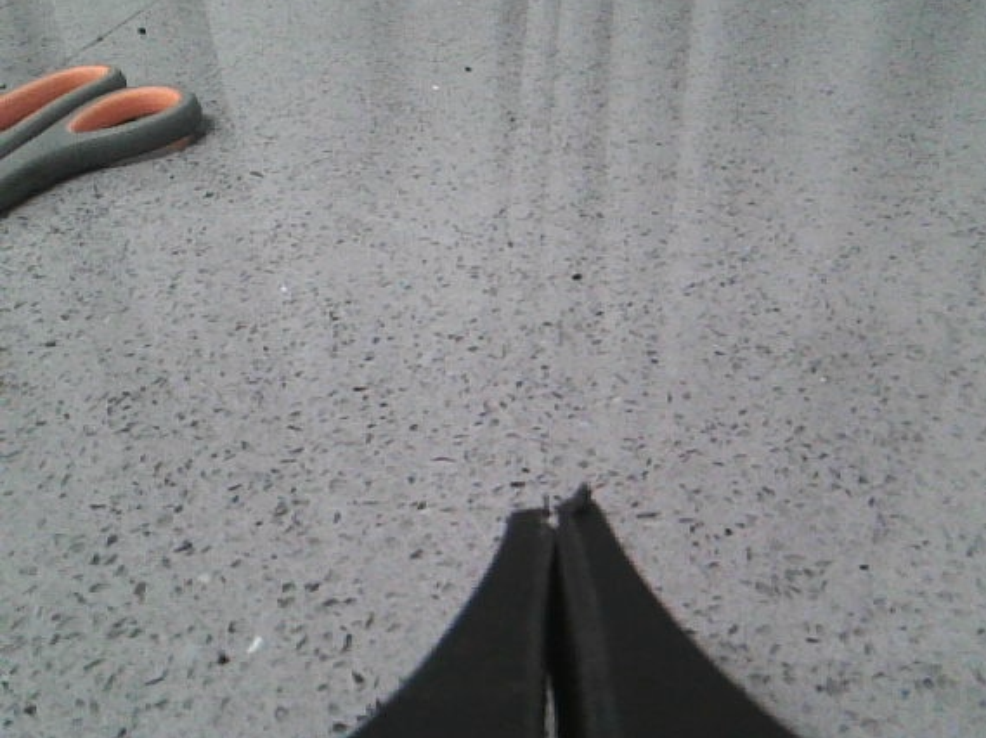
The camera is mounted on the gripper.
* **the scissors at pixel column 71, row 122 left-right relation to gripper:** left
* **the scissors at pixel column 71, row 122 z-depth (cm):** 31.1
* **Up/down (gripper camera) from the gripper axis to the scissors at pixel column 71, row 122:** up
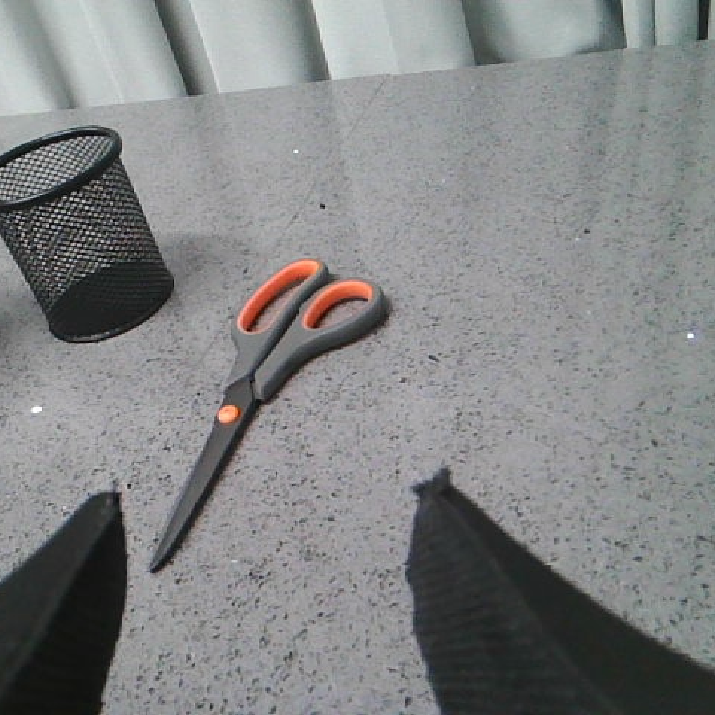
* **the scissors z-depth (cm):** 37.1
